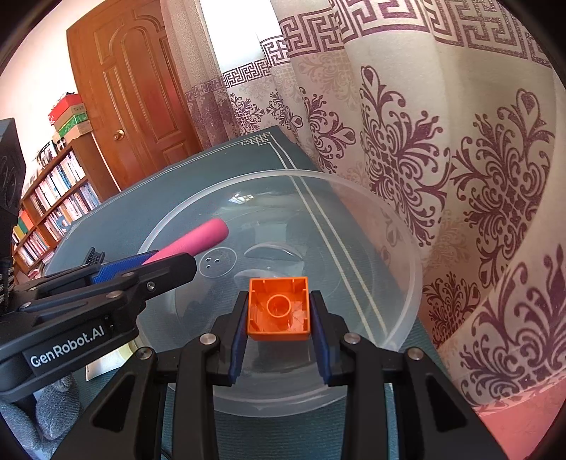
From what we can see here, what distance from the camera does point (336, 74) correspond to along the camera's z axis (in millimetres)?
160

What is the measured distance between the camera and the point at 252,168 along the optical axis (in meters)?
0.34

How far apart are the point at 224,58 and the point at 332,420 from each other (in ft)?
2.29

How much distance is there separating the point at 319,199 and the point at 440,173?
14.1 cm

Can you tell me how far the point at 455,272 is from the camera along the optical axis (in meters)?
0.17

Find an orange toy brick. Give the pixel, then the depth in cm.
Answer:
(278, 308), 11.3 cm

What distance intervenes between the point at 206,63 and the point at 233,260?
30.51 inches

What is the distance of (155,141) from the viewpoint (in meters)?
1.12

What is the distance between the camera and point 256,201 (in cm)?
24.0

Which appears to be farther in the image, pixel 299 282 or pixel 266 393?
pixel 299 282

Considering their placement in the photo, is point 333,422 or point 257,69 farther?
point 257,69

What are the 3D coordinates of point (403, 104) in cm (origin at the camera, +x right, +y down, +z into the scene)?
(7.0, -7.8, 9.0)

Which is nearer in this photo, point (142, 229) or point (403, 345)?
point (403, 345)

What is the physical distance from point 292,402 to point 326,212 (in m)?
0.18

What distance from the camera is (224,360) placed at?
0.07m

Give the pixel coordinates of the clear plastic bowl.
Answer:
(406, 283)

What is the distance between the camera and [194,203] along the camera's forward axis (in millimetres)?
217

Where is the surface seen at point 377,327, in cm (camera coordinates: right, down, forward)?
(6.7, 5.8, 13.0)

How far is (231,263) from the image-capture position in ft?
0.63
